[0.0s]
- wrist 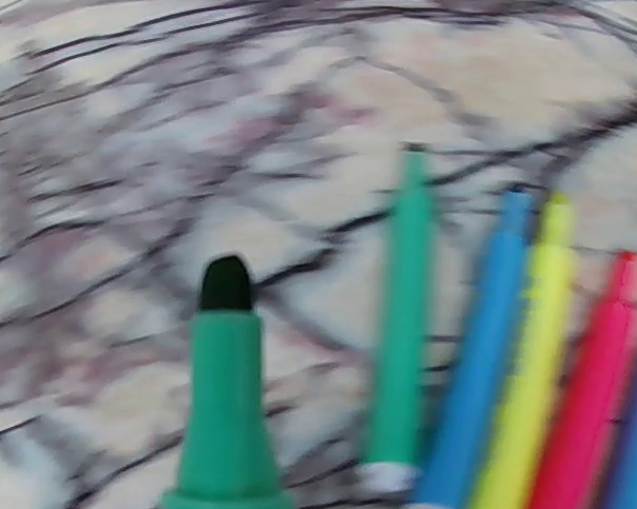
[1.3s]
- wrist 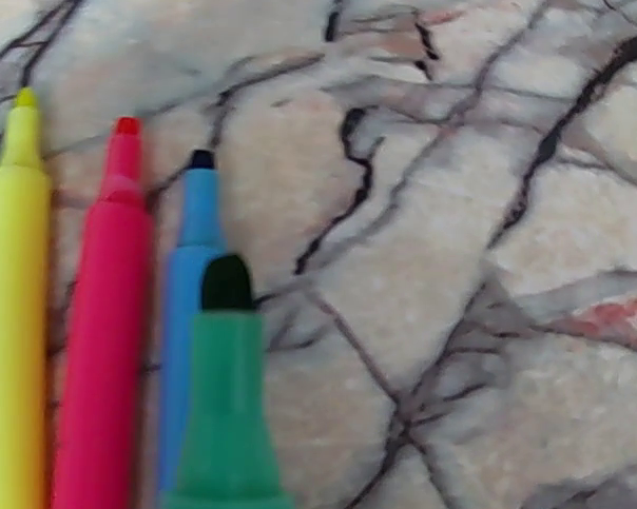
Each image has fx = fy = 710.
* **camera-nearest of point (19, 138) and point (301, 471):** Point (301, 471)
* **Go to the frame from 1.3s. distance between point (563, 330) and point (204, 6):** 12 cm
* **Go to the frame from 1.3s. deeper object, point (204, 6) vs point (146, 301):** Point (204, 6)
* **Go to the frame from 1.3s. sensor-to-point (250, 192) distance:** 16 cm
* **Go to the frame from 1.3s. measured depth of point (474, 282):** 15 cm
